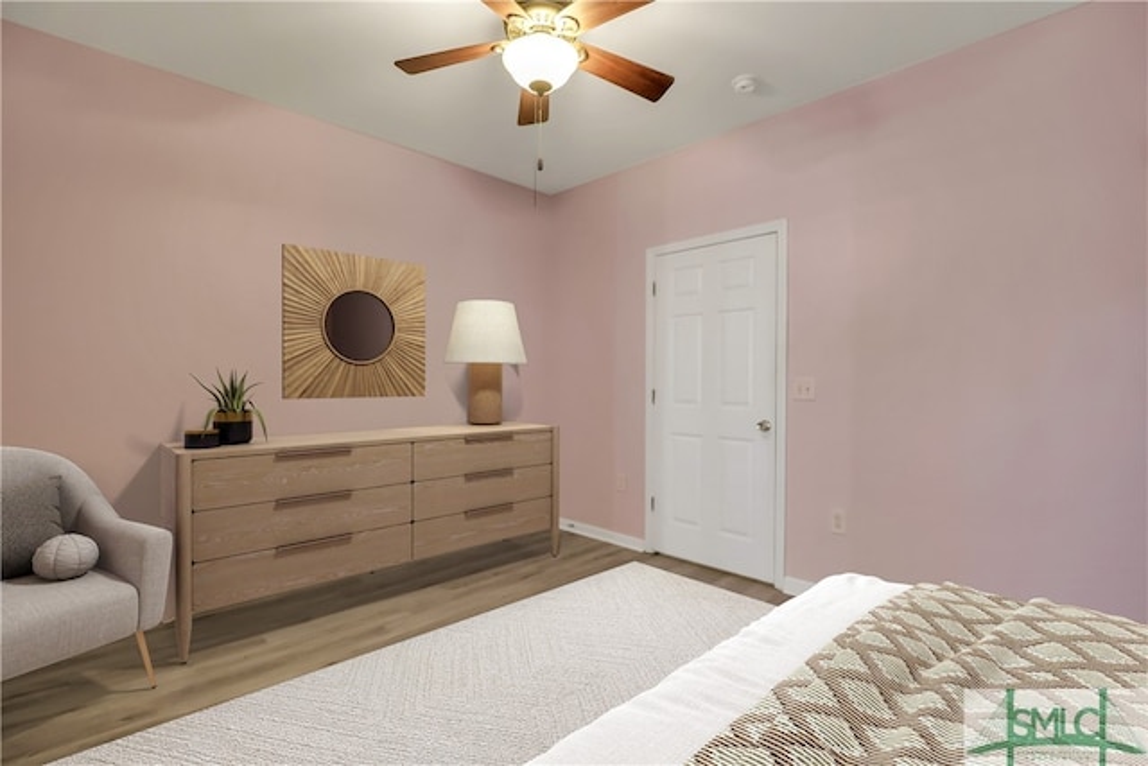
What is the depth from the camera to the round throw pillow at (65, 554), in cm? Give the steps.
Edges: (32, 556), (99, 556)
Actual span across the line of sight ≈ 22.3 cm
Span in the image = 99 − 32 = 67 px
Focal length ≈ 570 px
Depth = focal length × actual span ÷ span in the image = 570 × 22.3 ÷ 67 = 189.7 cm
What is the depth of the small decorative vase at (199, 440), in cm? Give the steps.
Edges: (183, 440), (219, 439)
Actual span across the line of sight ≈ 15.0 cm
Span in the image = √((219 − 183)² + (440 − 439)²) = 36 px
Depth = focal length × actual span ÷ span in the image = 570 × 15.0 ÷ 36 = 237.5 cm
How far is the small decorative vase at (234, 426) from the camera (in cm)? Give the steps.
Edges: (211, 423), (253, 423)
Actual span across the line of sight ≈ 18.5 cm
Span in the image = 253 − 211 = 42 px
Depth = focal length × actual span ÷ span in the image = 570 × 18.5 ÷ 42 = 251.1 cm
